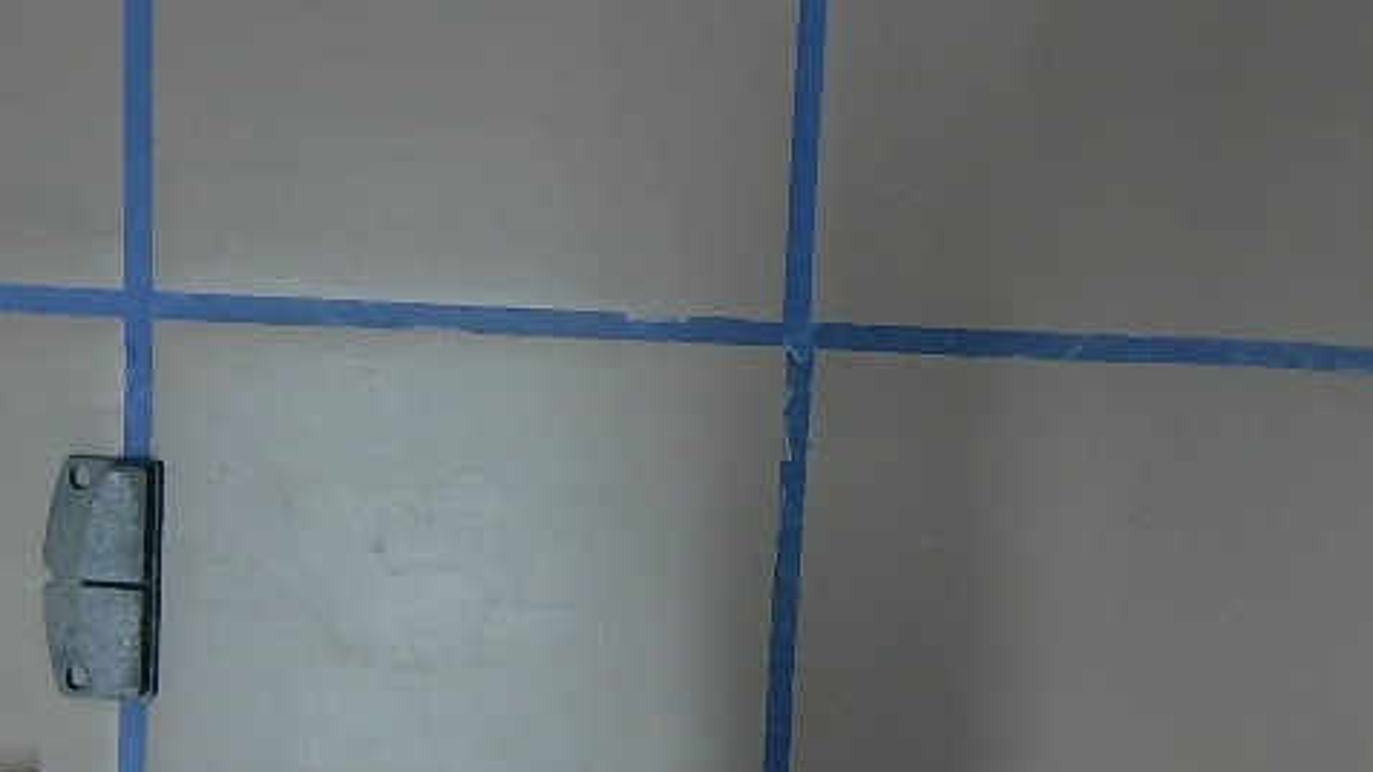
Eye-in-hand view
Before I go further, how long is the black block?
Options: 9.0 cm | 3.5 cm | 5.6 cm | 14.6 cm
9.0 cm
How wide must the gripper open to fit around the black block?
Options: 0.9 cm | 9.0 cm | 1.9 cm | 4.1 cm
4.1 cm
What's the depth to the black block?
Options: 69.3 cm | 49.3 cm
49.3 cm
